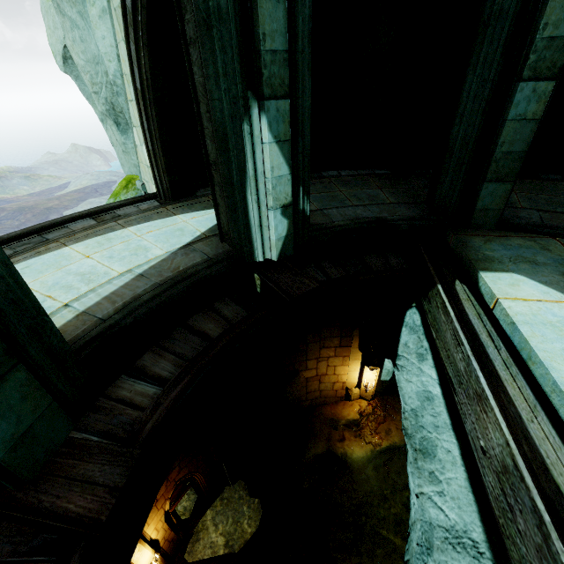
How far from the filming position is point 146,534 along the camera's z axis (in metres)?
8.78

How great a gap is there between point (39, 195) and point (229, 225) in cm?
6870

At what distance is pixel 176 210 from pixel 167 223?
0.68m

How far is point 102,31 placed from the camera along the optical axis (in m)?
5.08

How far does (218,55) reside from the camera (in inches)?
106

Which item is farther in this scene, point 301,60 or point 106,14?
point 106,14

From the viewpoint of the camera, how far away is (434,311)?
3740mm

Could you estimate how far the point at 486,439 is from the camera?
238cm

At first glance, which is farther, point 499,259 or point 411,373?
point 411,373

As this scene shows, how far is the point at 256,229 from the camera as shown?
148 inches

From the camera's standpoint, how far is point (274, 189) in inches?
137

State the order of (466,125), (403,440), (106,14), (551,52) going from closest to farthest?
(551,52), (466,125), (106,14), (403,440)

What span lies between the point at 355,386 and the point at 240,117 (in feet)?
35.8

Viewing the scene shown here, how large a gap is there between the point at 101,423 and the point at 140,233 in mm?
3189

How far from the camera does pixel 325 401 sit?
478 inches

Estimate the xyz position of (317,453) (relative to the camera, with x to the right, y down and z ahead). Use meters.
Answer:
(1.42, 6.82, 11.22)

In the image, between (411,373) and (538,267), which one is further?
(411,373)

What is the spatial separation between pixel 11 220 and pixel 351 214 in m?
53.1

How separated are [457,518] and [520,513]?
4.73 feet

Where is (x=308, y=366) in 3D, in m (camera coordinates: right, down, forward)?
(1.02, 3.18, 10.66)

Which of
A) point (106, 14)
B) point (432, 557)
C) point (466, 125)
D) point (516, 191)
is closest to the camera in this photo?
point (432, 557)

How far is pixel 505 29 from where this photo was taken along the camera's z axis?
3.34 m

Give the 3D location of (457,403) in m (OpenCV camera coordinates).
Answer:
(1.83, 1.26, 2.93)
